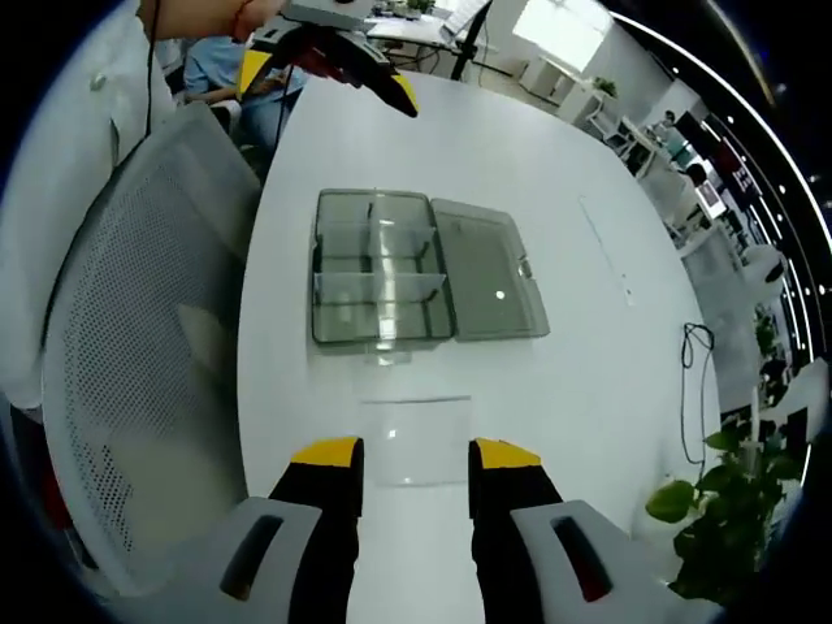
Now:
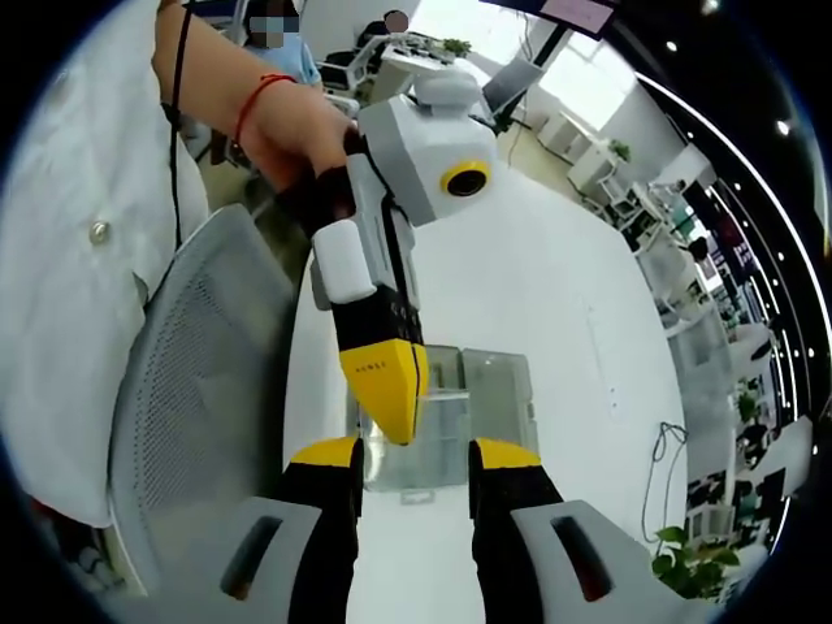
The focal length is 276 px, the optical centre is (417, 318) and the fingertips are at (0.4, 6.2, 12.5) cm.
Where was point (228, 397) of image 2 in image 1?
[185, 289]
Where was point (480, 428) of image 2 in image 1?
[466, 287]
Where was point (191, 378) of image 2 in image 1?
[148, 258]
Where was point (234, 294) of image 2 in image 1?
[199, 181]
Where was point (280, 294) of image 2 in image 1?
[246, 187]
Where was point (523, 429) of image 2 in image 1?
[519, 285]
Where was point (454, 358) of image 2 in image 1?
[423, 208]
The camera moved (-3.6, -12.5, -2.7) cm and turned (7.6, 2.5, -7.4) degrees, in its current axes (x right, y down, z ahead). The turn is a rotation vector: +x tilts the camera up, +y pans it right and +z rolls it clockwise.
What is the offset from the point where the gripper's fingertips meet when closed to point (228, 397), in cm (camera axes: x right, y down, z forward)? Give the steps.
Same point in image 1: (185, 289)
Lens distortion: too large to triangulate
Depth ≈ 21.3 cm
Right of the camera ≈ -18.2 cm
Down from the camera ≈ 7.6 cm
From the fingertips = (right, down, depth) - fingertips = (-18.2, 7.6, 21.3) - (0.4, 6.2, 12.5) = (-18.6, 1.4, 8.8) cm
Between the fingers? no
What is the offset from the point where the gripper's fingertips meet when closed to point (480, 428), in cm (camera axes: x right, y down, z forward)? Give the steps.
Same point in image 1: (466, 287)
Lens distortion: too large to triangulate
Depth ≈ 31.0 cm
Right of the camera ≈ 7.7 cm
Down from the camera ≈ 13.3 cm
From the fingertips = (right, down, depth) - fingertips = (7.7, 13.3, 31.0) - (0.4, 6.2, 12.5) = (7.3, 7.1, 18.5) cm
Between the fingers? no
